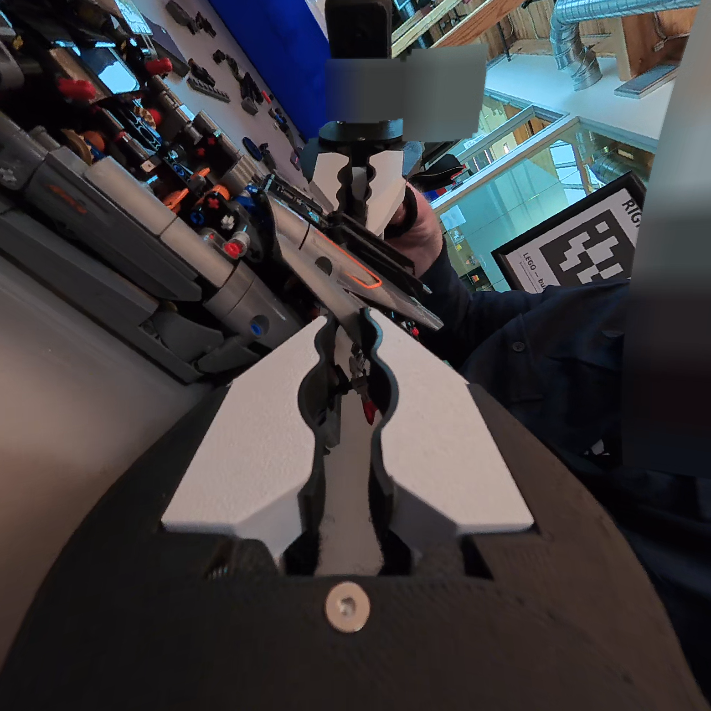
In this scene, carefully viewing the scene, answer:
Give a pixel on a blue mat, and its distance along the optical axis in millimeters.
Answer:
(257, 9), 466 millimeters

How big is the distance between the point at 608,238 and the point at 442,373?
0.917 m

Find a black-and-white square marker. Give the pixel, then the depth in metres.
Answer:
(584, 246), 0.820 metres

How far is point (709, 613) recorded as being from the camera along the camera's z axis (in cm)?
25.1

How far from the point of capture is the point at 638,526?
297 millimetres

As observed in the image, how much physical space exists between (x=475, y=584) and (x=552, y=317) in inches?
18.00

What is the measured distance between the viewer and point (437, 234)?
0.402 m

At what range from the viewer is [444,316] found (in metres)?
0.502

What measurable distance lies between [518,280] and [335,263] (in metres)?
0.830

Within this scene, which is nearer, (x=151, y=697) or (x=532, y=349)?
(x=151, y=697)

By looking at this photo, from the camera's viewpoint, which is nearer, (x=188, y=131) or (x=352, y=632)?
(x=352, y=632)

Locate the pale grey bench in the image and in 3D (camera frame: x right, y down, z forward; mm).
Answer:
(7, 412), at (-97, 16, 101)

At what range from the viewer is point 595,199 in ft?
2.638

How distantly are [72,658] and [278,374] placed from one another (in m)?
0.063

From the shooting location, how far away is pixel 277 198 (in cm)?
15.3

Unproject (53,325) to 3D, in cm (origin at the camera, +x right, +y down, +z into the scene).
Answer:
(-10.2, -1.0, 12.3)

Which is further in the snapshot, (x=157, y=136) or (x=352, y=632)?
(x=157, y=136)

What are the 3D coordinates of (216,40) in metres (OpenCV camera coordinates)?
(-0.159, -0.363, 0.417)

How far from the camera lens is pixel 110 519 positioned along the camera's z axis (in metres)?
0.063

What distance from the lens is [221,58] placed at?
38.3 cm
